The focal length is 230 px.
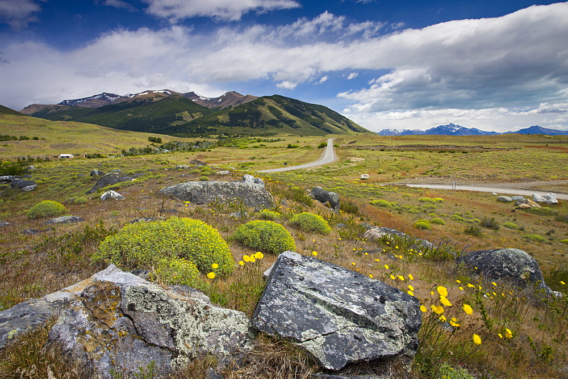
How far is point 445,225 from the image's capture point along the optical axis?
18.2m

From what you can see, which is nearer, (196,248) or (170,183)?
(196,248)

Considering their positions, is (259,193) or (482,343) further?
(259,193)

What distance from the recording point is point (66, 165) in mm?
32062

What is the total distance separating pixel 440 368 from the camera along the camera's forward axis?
2.53m

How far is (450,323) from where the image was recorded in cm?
294

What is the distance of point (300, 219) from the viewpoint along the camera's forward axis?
8.65 m

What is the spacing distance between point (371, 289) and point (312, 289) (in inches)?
35.9

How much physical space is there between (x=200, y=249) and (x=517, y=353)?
17.2ft

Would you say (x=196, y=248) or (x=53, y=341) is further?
(x=196, y=248)

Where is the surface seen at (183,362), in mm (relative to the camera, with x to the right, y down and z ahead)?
(-953, 1645, 2160)

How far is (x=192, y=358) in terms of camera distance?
7.36ft

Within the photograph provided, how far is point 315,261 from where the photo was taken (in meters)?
4.00

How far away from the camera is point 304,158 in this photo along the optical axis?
72250 millimetres

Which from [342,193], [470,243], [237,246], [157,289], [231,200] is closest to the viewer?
[157,289]

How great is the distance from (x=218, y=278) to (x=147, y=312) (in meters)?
1.76

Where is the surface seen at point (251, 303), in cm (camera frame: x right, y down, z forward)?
(-44, 157, 312)

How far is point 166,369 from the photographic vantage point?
2.07 metres

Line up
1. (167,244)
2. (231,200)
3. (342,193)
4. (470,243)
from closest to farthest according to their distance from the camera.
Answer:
(167,244) < (231,200) < (470,243) < (342,193)

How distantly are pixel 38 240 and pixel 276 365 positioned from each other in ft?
23.0

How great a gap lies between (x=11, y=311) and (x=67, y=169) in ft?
118

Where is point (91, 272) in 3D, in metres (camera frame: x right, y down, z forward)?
(-3.36, 1.45, 3.97)

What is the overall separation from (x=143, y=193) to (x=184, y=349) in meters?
12.0
